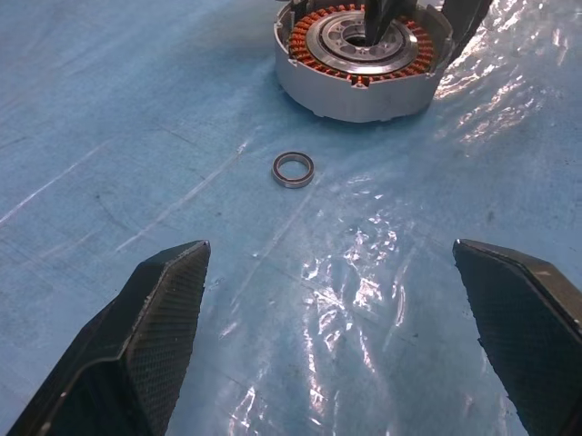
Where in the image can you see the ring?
[293, 169]

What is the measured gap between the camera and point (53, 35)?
23.5cm

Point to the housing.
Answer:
[363,56]

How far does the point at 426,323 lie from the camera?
134 millimetres

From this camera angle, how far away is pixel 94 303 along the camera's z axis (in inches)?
5.34

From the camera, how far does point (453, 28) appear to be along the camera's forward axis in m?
0.20

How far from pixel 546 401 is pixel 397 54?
167 millimetres

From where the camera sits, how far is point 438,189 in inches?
6.62

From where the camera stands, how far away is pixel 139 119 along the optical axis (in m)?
0.19

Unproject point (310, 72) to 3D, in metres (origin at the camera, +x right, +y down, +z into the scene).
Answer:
(0.010, -0.072, 0.173)

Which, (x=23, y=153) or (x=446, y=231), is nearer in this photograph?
(x=446, y=231)

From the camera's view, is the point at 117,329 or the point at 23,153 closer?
the point at 117,329

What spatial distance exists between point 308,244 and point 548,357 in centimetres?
9.7

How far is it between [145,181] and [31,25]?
0.17 m

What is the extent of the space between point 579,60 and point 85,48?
1.049 feet

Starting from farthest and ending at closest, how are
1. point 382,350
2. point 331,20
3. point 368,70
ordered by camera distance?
1. point 331,20
2. point 368,70
3. point 382,350

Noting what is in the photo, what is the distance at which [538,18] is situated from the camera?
256 millimetres

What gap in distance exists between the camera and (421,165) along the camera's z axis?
0.18 metres

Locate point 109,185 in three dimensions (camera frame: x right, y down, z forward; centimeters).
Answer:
(-8.5, -1.6, 16.7)
